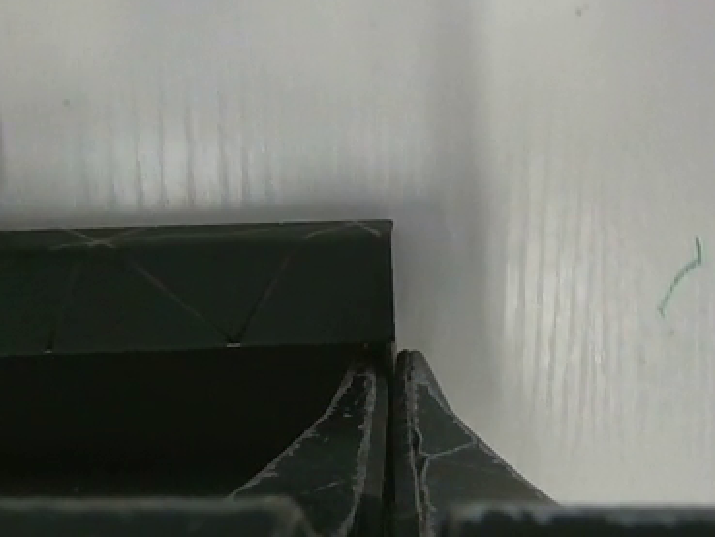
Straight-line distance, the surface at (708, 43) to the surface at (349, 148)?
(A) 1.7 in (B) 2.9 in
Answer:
(B) 2.9 in
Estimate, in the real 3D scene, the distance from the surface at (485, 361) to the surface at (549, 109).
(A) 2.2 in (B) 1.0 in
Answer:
(A) 2.2 in
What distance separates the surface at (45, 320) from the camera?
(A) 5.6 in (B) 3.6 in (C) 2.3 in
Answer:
(A) 5.6 in
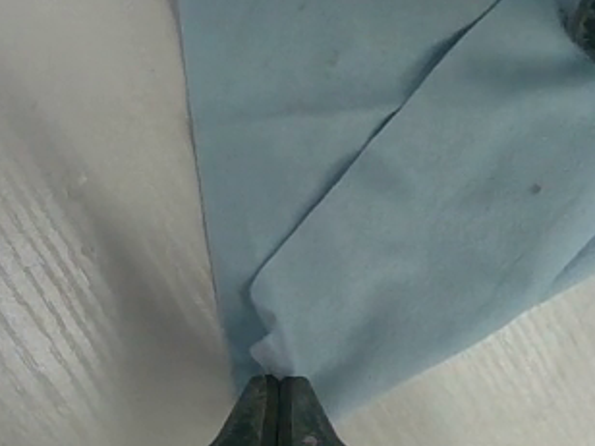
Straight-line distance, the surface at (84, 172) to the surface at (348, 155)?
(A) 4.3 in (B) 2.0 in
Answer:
(B) 2.0 in
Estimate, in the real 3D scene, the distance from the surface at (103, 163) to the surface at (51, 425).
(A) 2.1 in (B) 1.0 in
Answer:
(A) 2.1 in
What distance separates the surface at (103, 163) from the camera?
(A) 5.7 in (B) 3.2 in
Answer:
(A) 5.7 in
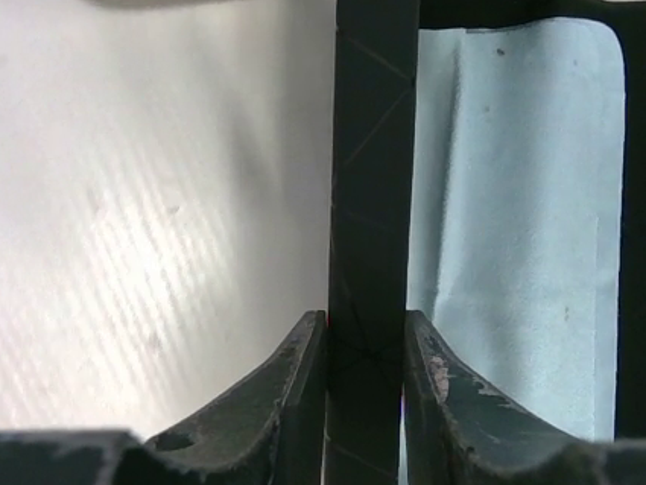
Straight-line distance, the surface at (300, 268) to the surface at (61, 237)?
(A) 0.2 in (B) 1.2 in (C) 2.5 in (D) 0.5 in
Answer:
(C) 2.5 in
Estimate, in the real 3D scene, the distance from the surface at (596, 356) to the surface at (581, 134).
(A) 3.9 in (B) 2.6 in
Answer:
(B) 2.6 in
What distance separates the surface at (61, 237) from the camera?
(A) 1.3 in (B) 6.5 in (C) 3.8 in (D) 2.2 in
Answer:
(B) 6.5 in
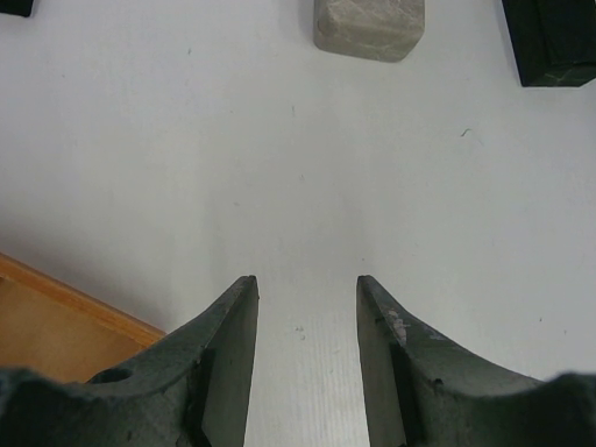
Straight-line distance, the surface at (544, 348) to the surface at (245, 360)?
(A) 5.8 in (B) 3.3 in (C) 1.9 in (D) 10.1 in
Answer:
(D) 10.1 in
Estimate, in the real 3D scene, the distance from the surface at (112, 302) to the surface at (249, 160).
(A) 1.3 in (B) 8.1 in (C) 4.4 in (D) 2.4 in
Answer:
(C) 4.4 in
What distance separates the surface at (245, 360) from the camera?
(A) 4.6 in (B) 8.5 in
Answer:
(A) 4.6 in
